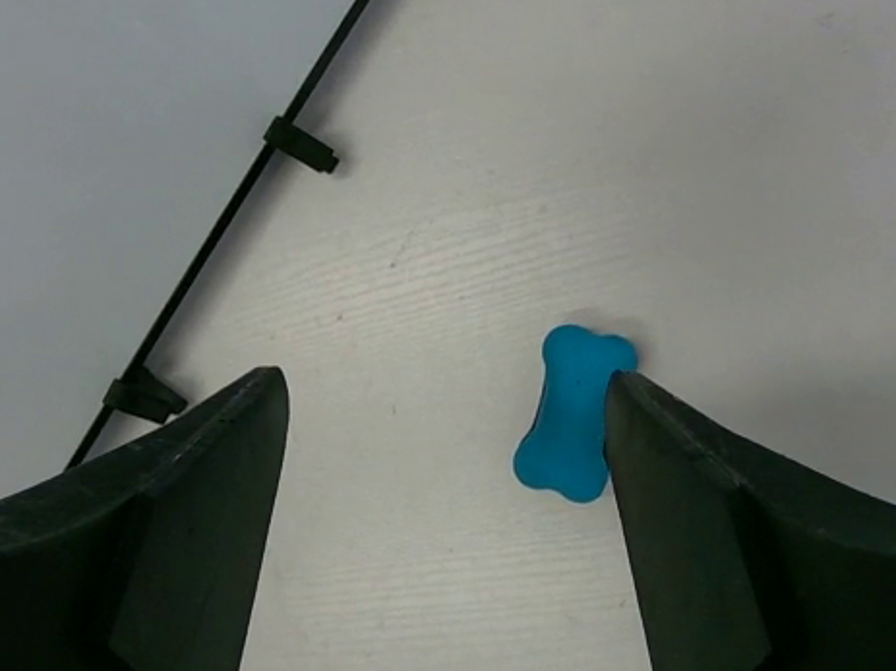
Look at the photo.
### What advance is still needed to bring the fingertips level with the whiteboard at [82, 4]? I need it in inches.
8.3 inches.

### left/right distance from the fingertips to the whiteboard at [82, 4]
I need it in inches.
Left 5.9 inches.

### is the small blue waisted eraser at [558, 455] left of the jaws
No.

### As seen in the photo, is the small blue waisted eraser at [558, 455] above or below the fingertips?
Below.

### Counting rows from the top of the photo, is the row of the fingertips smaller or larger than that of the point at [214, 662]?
Smaller.

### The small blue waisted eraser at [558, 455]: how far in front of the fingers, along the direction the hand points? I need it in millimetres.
66 millimetres.

